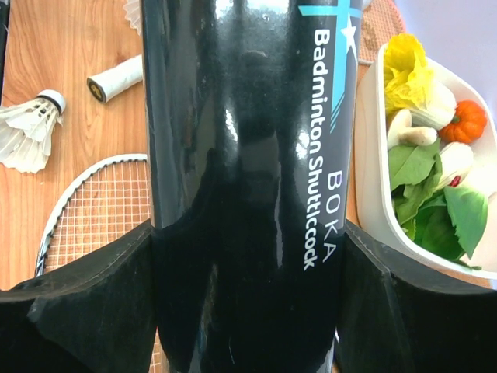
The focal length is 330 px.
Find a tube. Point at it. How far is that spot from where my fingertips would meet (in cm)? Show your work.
Where the fingertips would meet: at (234, 225), depth ~ 14.9 cm
Tube: at (249, 60), depth ~ 7.6 cm
Ahead = object depth - fingertip depth = 7.6 - 14.9 = -7.3 cm
Right of the fingertips ~ 0.6 cm
Down from the fingertips ~ -4.6 cm
Distance = sqrt(ahead**2 + right**2 + down**2) = sqrt((-7.3)**2 + 0.6**2 + (-4.6)**2) = 8.6 cm
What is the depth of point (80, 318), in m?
0.074
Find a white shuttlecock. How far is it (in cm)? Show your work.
Location: (12, 130)
Opposite edges: (13, 105), (35, 172)
Span in the image = sqrt((35 - 13)**2 + (172 - 105)**2) = 71 px
Real span ~ 6.1 cm
Depth = focal length * real span / span in the image = 330 * 6.1 / 71 = 28.4 cm
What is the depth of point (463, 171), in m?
0.560
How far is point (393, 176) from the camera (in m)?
0.440
